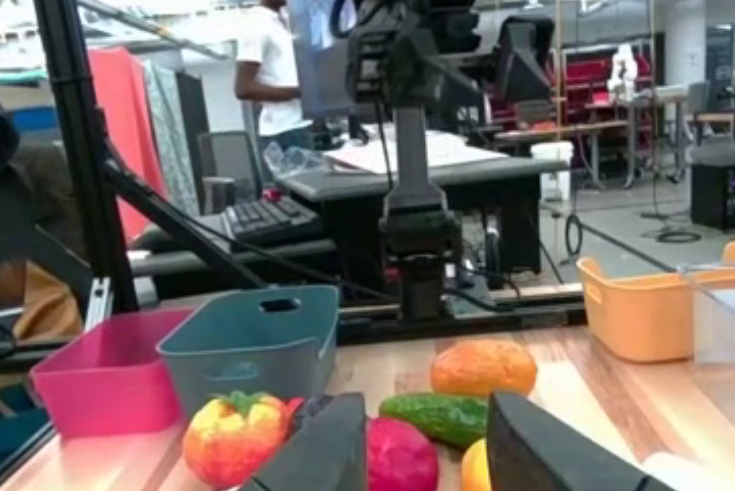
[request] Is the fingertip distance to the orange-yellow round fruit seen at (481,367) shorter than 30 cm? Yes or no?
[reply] No
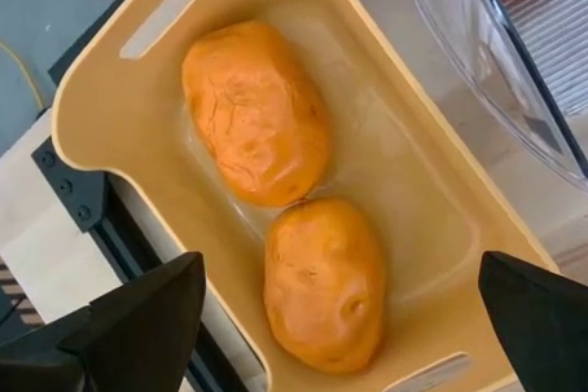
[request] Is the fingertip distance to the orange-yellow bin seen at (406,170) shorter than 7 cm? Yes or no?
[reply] No
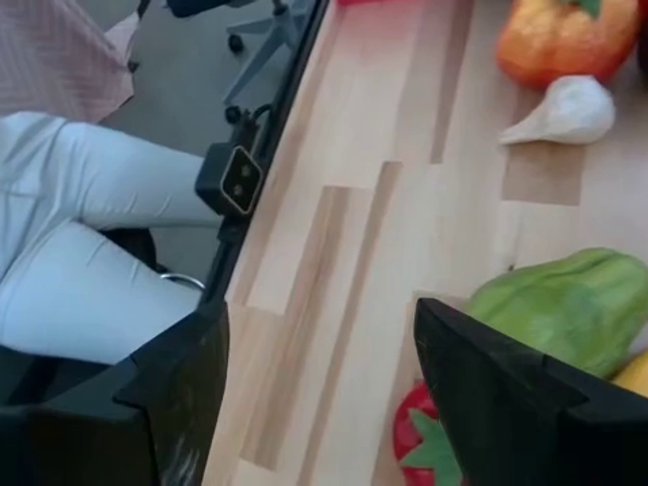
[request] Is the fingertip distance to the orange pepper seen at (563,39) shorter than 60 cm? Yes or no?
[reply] Yes
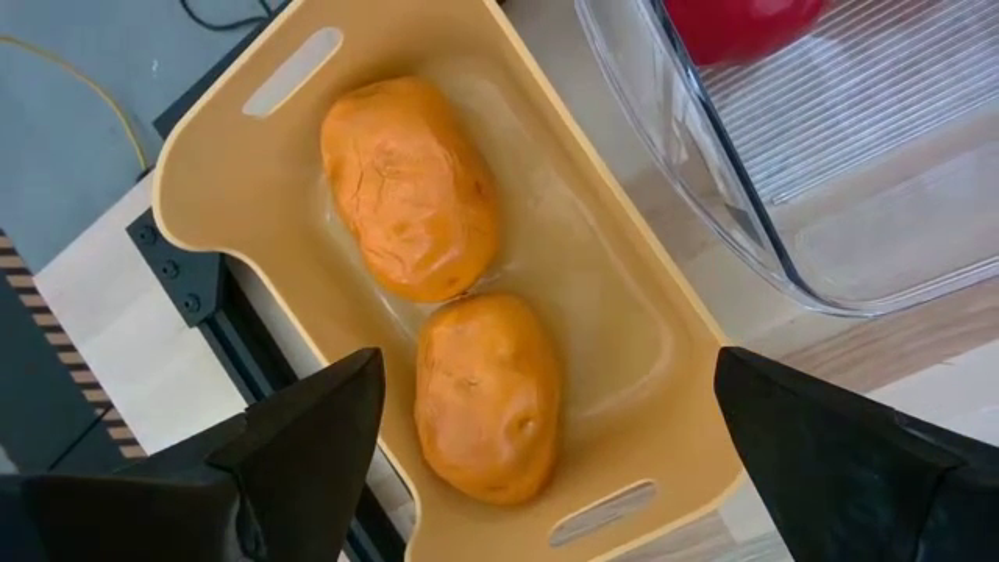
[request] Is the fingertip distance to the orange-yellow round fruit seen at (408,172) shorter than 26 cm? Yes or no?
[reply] Yes
